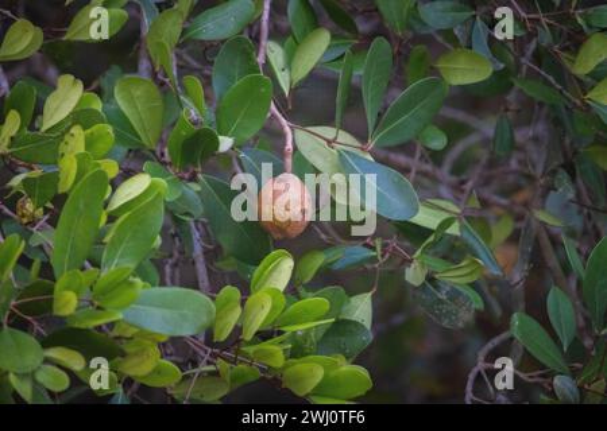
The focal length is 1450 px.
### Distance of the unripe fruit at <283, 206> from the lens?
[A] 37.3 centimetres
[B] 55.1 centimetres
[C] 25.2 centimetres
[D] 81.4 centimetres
D

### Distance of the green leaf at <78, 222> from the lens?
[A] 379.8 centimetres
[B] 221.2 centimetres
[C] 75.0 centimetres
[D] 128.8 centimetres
C

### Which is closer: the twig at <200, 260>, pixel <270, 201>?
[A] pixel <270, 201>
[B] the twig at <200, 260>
A

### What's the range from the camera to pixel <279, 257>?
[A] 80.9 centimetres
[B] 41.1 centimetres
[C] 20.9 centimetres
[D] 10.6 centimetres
A

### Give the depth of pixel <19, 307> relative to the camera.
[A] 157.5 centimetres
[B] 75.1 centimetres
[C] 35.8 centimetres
B

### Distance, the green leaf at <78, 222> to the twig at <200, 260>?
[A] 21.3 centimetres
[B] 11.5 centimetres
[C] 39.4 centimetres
A

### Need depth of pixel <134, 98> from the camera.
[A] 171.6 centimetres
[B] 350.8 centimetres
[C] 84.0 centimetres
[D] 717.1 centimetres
C

